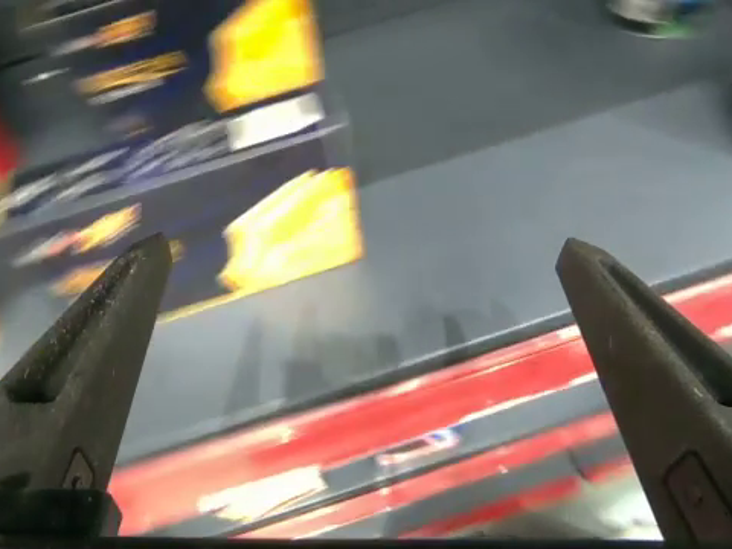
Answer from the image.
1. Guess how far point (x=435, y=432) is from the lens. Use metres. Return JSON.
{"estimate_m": 0.284}
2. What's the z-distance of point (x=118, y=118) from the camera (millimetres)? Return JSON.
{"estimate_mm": 351}
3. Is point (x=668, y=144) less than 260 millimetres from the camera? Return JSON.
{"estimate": false}
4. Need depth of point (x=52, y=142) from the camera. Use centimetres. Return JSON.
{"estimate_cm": 37.6}
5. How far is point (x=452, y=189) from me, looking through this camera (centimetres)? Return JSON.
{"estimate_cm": 32.9}
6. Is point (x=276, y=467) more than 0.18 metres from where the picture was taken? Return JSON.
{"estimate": true}
